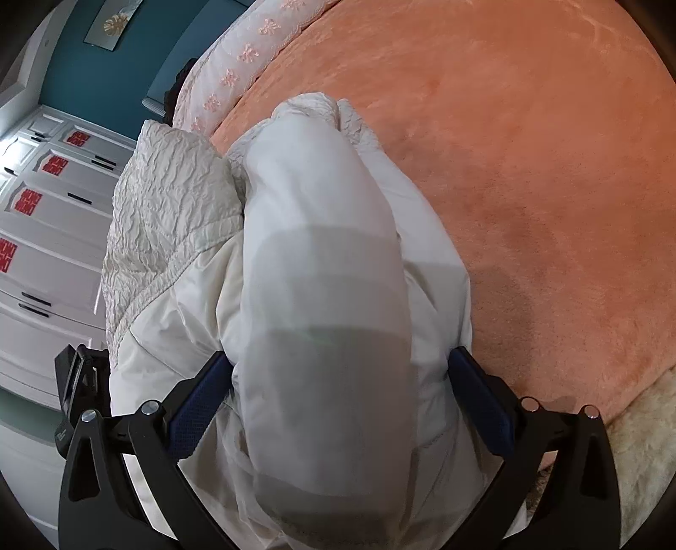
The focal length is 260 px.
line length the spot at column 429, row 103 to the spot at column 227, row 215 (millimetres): 163
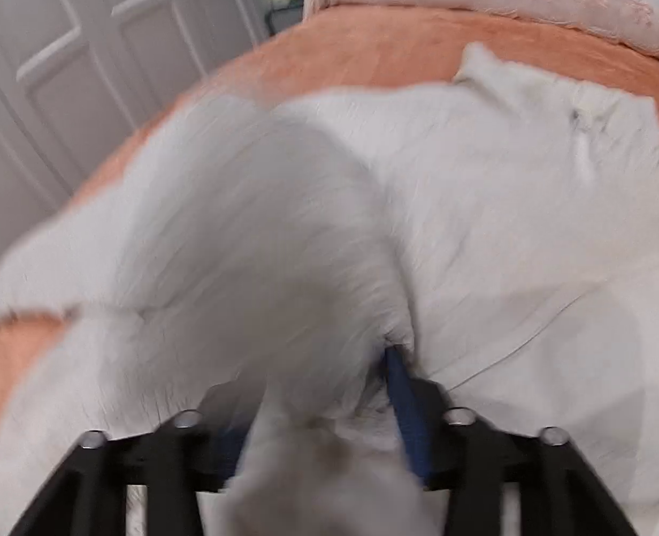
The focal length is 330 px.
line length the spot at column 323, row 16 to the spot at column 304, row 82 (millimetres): 580
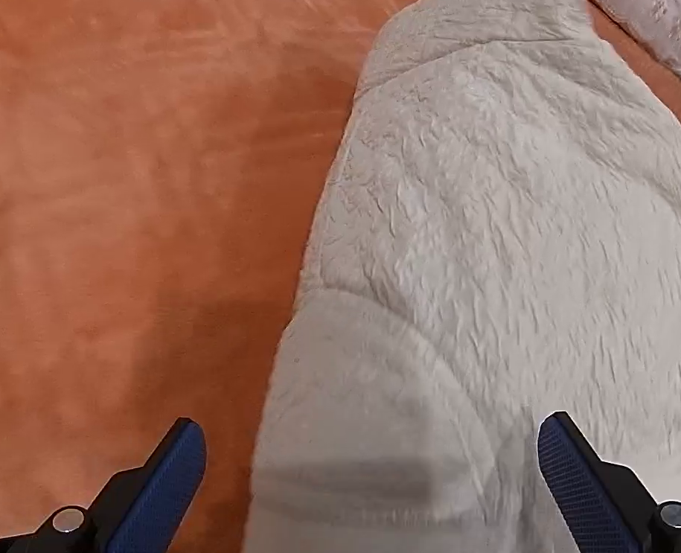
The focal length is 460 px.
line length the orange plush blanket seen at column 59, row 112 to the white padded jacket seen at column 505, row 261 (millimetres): 231
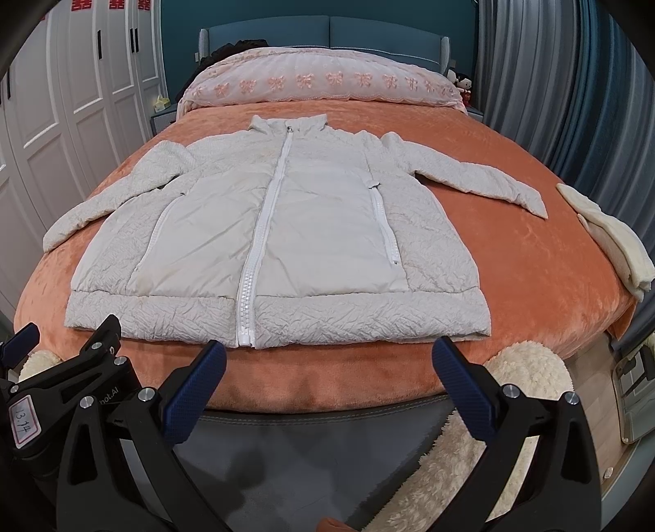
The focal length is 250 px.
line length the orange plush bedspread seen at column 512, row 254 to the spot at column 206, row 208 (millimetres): 486
